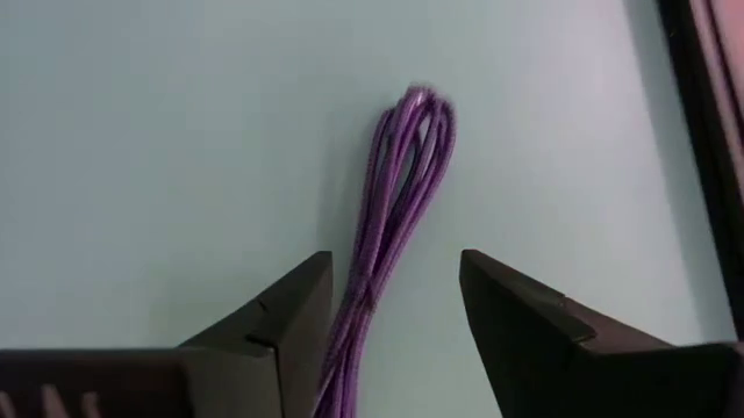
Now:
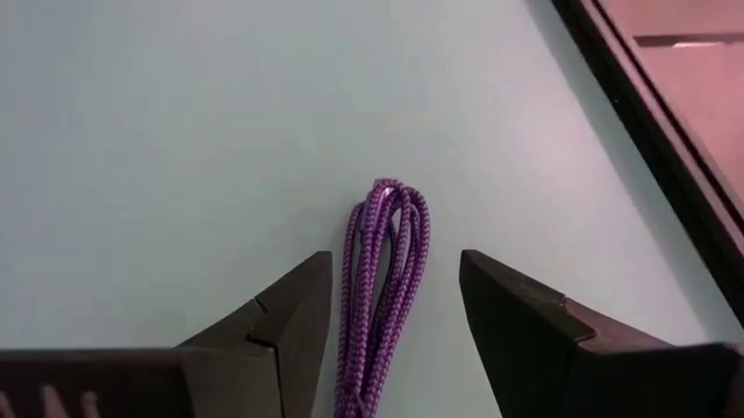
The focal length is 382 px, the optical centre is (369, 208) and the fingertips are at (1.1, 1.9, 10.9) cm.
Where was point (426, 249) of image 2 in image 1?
[448, 156]
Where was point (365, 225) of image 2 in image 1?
[393, 131]
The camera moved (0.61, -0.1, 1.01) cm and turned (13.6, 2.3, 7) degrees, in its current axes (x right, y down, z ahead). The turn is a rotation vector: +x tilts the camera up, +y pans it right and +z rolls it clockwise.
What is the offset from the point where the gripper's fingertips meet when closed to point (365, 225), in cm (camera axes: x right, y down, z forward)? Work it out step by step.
Match in image 1: (393, 131)
Lens distortion: small
With the camera's turn undone = (393, 131) rotated by (-13.6, -2.3, -7) degrees = (373, 221)
Parallax in x = 373 - 365 = 8 px, too small to triangulate
Depth ≈ 13.1 cm
Right of the camera = (x - centre x) × depth / focal length = (365 - 369) × 13.1 / 382 = -0.1 cm
Down from the camera = (y - centre y) × depth / focal length = (225 - 208) × 13.1 / 382 = 0.6 cm
Offset = (right, down, depth) - fingertips = (-0.1, 0.6, 13.1) - (1.1, 1.9, 10.9) = (-1.2, -1.3, 2.2) cm
Would the fingertips close on that exact spot? no
